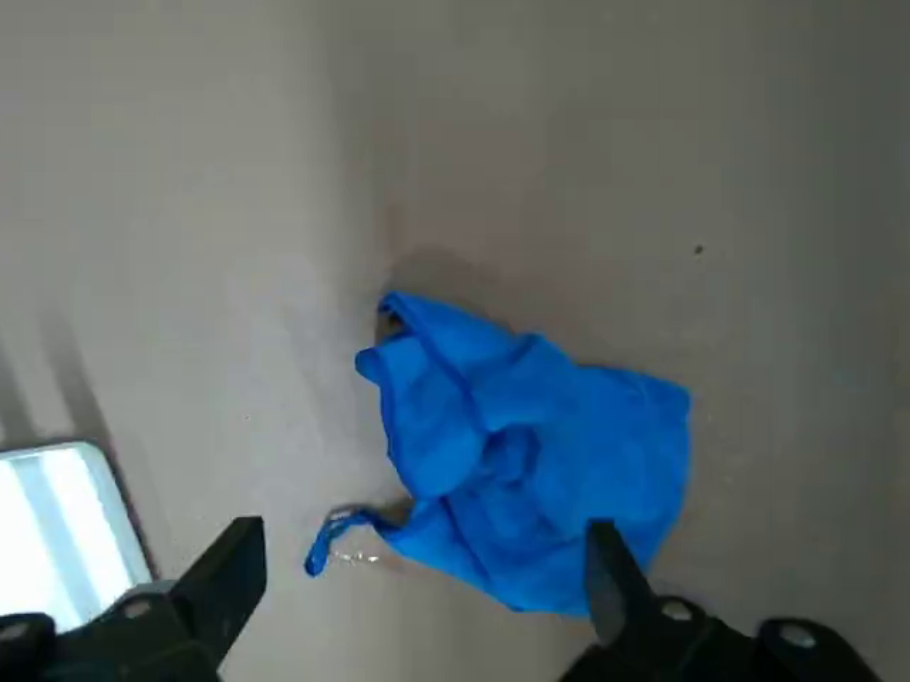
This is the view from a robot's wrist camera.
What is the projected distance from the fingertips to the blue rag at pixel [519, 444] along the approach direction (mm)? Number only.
89

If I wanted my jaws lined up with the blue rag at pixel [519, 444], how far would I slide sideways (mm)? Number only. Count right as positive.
34

